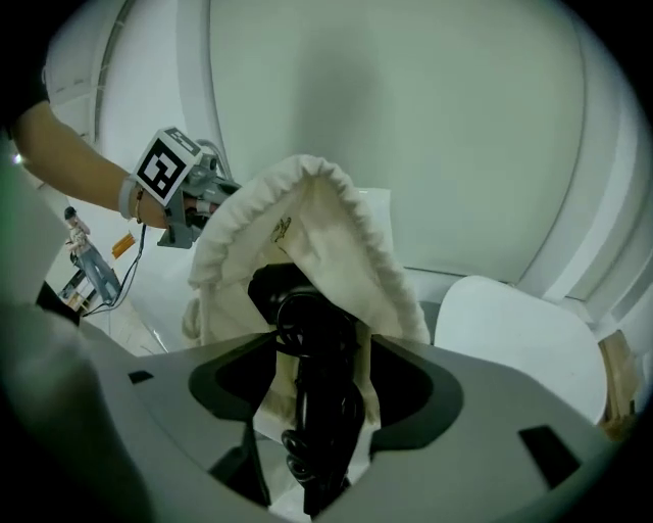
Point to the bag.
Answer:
(307, 215)

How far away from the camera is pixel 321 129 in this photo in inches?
17.04

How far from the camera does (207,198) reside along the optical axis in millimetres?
162

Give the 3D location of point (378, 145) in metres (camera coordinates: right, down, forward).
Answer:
(0.168, -0.371, 0.420)

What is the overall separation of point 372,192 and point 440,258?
47.3 cm

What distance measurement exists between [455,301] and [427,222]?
1.107ft

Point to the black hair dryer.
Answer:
(315, 378)

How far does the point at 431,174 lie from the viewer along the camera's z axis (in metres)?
0.42

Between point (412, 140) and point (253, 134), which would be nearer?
point (412, 140)

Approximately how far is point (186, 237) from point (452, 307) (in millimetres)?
547

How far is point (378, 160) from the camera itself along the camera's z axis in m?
0.45

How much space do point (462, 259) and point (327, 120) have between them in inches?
30.99

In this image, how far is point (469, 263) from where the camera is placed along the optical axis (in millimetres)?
558

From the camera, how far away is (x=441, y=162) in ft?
1.25

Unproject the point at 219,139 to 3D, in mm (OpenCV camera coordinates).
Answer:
(-508, -575, 535)

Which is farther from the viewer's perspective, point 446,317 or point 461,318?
point 461,318

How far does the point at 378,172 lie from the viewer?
477mm

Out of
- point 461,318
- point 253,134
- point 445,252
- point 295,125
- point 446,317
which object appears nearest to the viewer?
point 446,317

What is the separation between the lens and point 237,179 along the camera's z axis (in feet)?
2.18
